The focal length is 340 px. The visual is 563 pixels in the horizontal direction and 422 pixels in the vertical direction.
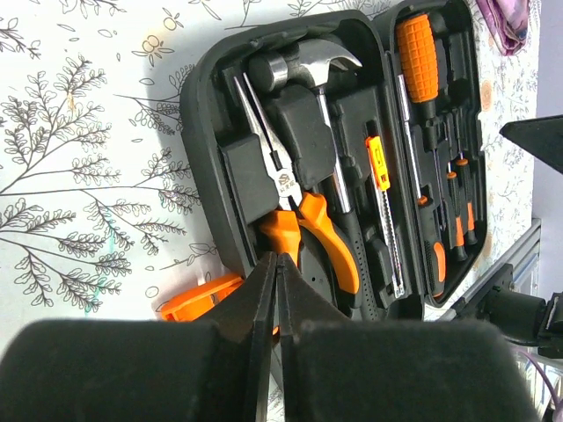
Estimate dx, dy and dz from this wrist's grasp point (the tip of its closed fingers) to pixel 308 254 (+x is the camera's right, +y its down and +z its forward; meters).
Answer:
(0.018, 0.004, 0.050)

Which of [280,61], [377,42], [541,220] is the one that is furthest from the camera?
[541,220]

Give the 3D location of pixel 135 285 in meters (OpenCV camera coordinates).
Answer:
(-0.069, 0.033, 0.159)

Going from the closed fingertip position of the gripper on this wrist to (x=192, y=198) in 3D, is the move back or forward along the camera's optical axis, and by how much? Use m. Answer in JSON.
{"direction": "forward", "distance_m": 0.025}

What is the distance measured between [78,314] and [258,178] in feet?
0.32

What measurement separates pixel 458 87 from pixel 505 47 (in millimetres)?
207

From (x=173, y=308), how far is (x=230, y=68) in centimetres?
12.0

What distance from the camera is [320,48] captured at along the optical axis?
188 millimetres

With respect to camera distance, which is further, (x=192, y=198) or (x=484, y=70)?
(x=484, y=70)

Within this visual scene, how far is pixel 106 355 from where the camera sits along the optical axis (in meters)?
0.03

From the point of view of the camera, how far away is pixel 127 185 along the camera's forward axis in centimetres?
15.3

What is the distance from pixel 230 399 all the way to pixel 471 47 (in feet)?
1.18

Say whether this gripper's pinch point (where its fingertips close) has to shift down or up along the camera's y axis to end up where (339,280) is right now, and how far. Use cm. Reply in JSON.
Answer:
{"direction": "down", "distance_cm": 2.4}

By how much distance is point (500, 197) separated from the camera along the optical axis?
50.4cm

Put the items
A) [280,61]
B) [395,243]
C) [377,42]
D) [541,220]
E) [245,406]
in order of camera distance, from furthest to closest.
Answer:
1. [541,220]
2. [395,243]
3. [377,42]
4. [280,61]
5. [245,406]

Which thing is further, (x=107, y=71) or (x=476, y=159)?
(x=476, y=159)

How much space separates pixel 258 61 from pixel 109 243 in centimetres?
11.2

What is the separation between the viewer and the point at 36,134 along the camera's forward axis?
12.9 centimetres

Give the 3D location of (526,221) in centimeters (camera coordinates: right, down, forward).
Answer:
(44.0, 1.2, 61.2)

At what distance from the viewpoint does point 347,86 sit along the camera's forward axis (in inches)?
8.57

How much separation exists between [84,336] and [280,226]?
149 millimetres

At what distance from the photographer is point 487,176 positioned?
0.46m

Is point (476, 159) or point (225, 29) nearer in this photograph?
point (225, 29)

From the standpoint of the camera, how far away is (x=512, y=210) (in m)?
0.55

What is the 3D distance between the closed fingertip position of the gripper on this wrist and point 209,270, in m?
0.05

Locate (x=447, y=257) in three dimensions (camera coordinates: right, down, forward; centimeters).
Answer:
(16.5, 4.2, 34.3)

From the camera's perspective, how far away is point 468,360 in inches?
1.24
